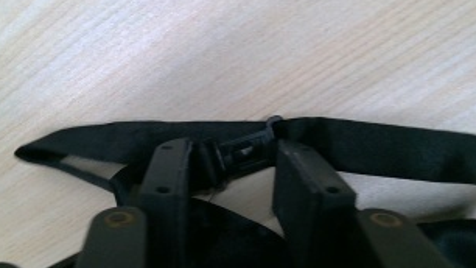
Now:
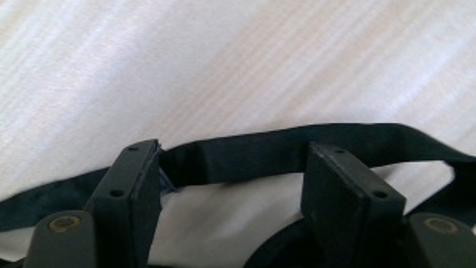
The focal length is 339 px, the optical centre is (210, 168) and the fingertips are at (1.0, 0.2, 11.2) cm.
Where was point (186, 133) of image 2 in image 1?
[308, 101]
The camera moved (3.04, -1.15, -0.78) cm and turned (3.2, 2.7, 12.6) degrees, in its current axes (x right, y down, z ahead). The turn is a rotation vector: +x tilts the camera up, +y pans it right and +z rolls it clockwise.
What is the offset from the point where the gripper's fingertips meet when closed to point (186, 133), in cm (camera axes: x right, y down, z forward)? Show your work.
In image 1: (308, 101)
Lens distortion: small
With the camera's turn undone = (308, 101) rotated by (-3.2, -2.7, -12.6) degrees = (276, 103)
Shift in x = 276 - 186 = 90 px
Pixels from centre = 276 - 210 = 66 px
Depth = (focal length · move right - pixels from centre · move ahead) / shift = (339 · 3.04 - 66 · (-0.78)) / 90 = (1030.56 - (-51.48)) / 90 = 1082.04 / 90 = 12.0 cm
Right of the camera = (x - centre x) · depth / focal length = (186 - 210) · 12.0 / 339 = -0.8 cm
Down from the camera = (y - centre y) · depth / focal length = (133 - 168) · 12.0 / 339 = -1.2 cm
Offset = (right, down, depth) - fingertips = (-0.8, -1.2, 12.0) - (1.0, 0.2, 11.2) = (-1.8, -1.4, 0.8) cm
Between the fingers? maybe
